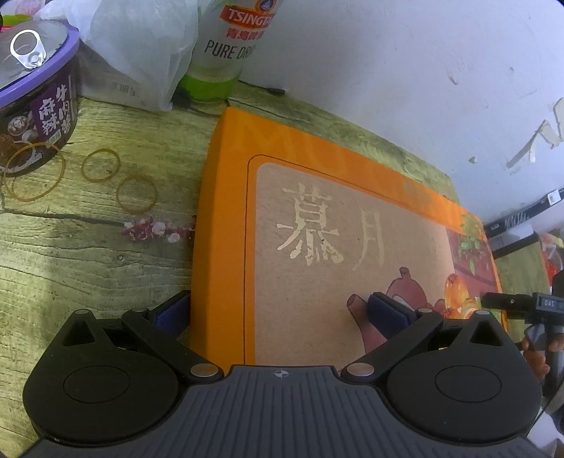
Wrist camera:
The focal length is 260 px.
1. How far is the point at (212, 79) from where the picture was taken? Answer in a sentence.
I'd say 0.194 metres.
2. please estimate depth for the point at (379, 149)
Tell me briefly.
0.347 metres or so.
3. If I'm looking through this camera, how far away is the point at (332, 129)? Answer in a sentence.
Its depth is about 0.307 metres.
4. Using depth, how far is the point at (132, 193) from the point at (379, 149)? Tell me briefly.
Close to 0.319 metres.
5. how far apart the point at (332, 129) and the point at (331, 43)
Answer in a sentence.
My estimate is 0.111 metres.
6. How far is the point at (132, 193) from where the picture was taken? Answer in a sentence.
The depth is 0.163 metres.
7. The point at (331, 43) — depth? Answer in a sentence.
That's 0.224 metres.
